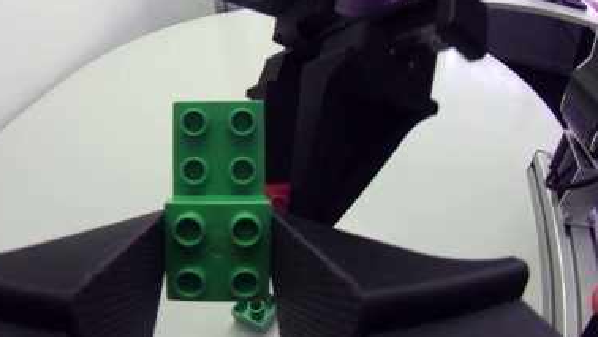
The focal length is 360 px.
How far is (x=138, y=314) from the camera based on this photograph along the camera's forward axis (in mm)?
71

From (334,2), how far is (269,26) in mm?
690

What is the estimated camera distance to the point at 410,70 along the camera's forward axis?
126mm

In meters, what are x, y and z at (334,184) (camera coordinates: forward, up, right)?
(0.141, -0.006, 0.014)

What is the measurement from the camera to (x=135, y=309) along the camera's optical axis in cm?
6.9

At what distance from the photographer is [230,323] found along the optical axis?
0.297 m

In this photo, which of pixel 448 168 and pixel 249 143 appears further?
pixel 448 168

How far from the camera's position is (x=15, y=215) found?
368 mm

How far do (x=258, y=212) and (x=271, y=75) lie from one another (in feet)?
0.330

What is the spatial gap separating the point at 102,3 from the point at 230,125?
0.829 m

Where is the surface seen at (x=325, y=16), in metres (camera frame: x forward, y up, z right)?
(0.140, 0.062, 0.013)

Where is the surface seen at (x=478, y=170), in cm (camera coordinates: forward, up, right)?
(43.1, -0.9, 23.8)

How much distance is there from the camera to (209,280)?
104 millimetres

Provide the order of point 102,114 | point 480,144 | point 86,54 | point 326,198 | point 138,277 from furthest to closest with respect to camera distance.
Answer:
point 86,54, point 102,114, point 480,144, point 326,198, point 138,277

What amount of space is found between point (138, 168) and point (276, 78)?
0.331 meters

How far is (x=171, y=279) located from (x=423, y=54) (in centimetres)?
11.7

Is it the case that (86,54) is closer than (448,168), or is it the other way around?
(448,168)

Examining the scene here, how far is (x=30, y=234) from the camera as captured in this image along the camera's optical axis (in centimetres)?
34.9

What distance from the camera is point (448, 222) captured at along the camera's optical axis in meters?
0.375

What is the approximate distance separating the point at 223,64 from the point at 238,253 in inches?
23.47

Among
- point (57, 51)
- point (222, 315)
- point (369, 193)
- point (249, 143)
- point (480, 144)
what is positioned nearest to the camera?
point (249, 143)

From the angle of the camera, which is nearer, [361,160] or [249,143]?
[249,143]

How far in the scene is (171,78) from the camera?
0.615 meters
